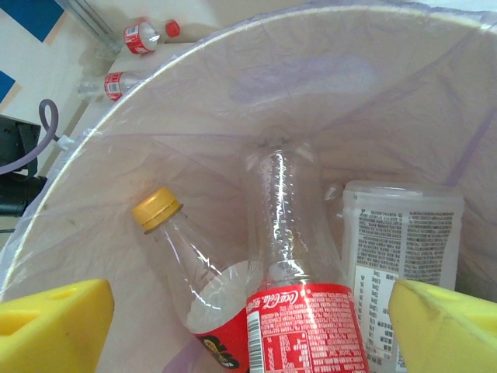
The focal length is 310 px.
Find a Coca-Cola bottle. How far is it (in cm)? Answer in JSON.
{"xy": [303, 326], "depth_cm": 14.8}
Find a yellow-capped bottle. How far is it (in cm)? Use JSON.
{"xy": [186, 264], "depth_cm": 21.3}
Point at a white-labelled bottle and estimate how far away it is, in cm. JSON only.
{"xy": [400, 241], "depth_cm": 16.9}
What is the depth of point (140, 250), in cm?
21.6
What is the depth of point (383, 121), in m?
0.175
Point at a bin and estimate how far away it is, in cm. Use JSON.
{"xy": [193, 93], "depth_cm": 19.0}
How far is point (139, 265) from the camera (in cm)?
21.7
